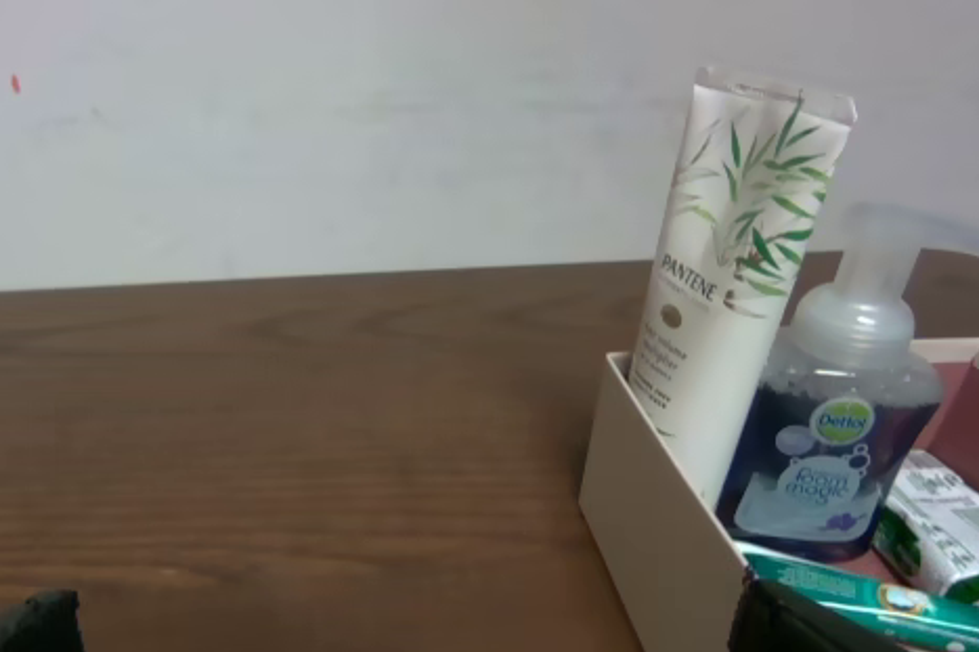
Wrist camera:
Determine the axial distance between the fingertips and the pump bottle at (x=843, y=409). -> 6.8 inches
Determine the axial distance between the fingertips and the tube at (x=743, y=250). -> 6.1 inches
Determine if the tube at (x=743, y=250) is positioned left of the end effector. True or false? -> false
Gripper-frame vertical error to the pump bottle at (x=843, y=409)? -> down by 2.4 inches
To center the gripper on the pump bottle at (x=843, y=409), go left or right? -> right
